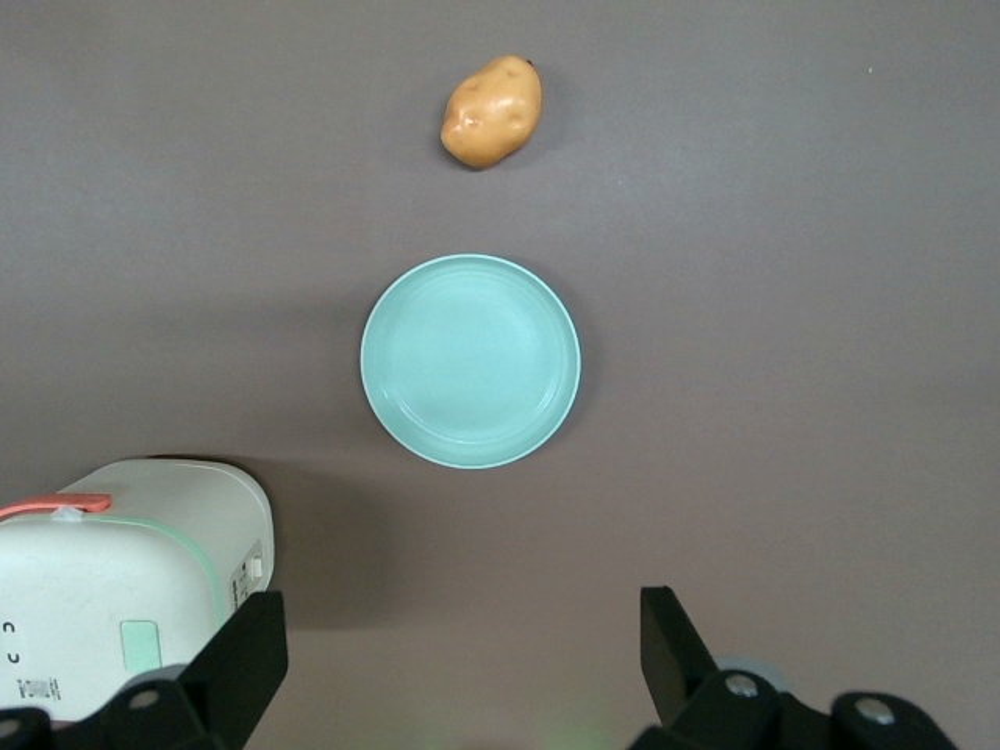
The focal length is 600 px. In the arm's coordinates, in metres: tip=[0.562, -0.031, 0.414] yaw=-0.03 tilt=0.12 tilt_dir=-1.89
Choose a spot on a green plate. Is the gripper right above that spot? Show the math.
Green plate: at (471, 360)
Where the gripper would land: (512, 327)
Error right in the picture ≈ -0.039 m
Error up in the picture ≈ -0.030 m
Picture right, in the arm's axes = (cos(yaw), sin(yaw)) = (cos(-0.03), sin(-0.03)) = (1.000, -0.030)
Picture up, in the arm's axes = (-sin(yaw), cos(yaw)) = (0.030, 1.000)
Move = error right × picture right + error up × picture up = -0.039 × (1.000, -0.030) + (-0.030) × (0.030, 1.000) = (-0.040, -0.029) m
Goal = tip + move = (0.562, -0.031) + (-0.040, -0.029) = (0.522, -0.060) m
Distance to move = √((-0.040)² + (-0.029)²) = 0.049 m
Lined up (within 0.02 m)? 0.049 ≥ 0.02, so no
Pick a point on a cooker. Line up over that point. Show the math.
Cooker: at (125, 580)
Where the gripper would land: (512, 327)
Error right in the picture ≈ -0.275 m
Error up in the picture ≈ -0.149 m
Picture right, in the arm's axes = (cos(yaw), sin(yaw)) = (cos(-0.03), sin(-0.03)) = (1.000, -0.030)
Picture up, in the arm's axes = (-sin(yaw), cos(yaw)) = (0.030, 1.000)
Move = error right × picture right + error up × picture up = -0.275 × (1.000, -0.030) + (-0.149) × (0.030, 1.000) = (-0.279, -0.141) m
Goal = tip + move = (0.562, -0.031) + (-0.279, -0.141) = (0.283, -0.172) m
Distance to move = √((-0.279)² + (-0.141)²) = 0.313 m
Lined up before moving (within 0.02 m)? 0.313 ≥ 0.02, so no
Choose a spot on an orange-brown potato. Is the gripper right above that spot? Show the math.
Orange-brown potato: at (492, 113)
Where the gripper would land: (512, 327)
Error right in the picture ≈ -0.011 m
Error up in the picture ≈ 0.179 m
Picture right, in the arm's axes = (cos(yaw), sin(yaw)) = (cos(-0.03), sin(-0.03)) = (1.000, -0.030)
Picture up, in the arm's axes = (-sin(yaw), cos(yaw)) = (0.030, 1.000)
Move = error right × picture right + error up × picture up = -0.011 × (1.000, -0.030) + 0.179 × (0.030, 1.000) = (-0.006, 0.179) m
Goal = tip + move = (0.562, -0.031) + (-0.006, 0.179) = (0.556, 0.148) m
Distance to move = √((-0.006)² + 0.179²) = 0.179 m
Lined up (within 0.02 m)? 0.179 ≥ 0.02, so no
